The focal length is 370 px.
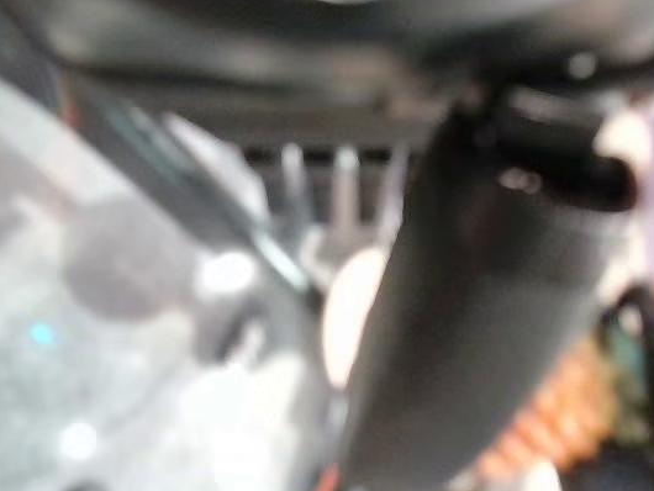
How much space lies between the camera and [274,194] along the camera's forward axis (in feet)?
0.43

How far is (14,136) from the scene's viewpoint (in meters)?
0.25

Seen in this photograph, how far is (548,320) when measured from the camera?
5.8cm

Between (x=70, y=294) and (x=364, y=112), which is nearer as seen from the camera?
(x=364, y=112)

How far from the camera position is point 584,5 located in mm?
43

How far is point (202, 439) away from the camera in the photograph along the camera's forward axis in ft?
1.03

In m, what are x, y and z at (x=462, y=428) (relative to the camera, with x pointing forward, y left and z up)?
(0.072, -0.027, -0.037)

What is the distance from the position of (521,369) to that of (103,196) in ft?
0.99

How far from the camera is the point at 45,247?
0.839 ft

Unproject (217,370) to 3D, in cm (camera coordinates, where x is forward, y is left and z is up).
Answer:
(33.2, 9.5, -11.0)

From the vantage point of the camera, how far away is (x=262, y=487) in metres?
0.35

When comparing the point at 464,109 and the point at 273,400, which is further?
the point at 273,400

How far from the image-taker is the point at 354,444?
0.304 ft

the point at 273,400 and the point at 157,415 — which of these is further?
the point at 273,400

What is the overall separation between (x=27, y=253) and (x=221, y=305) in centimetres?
14.1

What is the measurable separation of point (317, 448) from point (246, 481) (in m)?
0.09

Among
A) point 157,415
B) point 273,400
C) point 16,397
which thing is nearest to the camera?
point 16,397

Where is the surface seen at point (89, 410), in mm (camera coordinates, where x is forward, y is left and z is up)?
(263, 161, -113)

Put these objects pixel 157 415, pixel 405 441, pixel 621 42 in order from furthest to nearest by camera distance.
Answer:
pixel 157 415 > pixel 405 441 > pixel 621 42

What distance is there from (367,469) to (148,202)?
0.908 ft

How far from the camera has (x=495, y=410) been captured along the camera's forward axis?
0.07m

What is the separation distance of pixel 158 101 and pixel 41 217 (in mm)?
247

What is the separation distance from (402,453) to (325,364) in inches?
13.61
